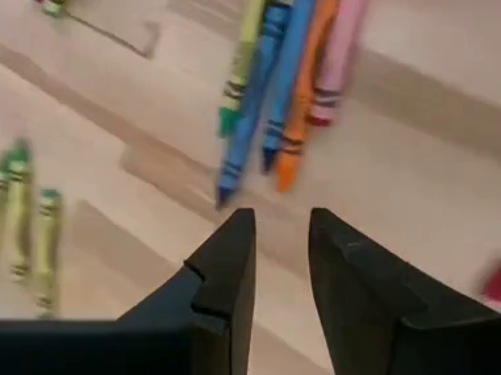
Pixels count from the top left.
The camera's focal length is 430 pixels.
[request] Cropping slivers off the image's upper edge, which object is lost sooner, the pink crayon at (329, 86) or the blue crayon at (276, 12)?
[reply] The blue crayon
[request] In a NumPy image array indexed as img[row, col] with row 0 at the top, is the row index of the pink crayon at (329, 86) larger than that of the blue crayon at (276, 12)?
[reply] Yes
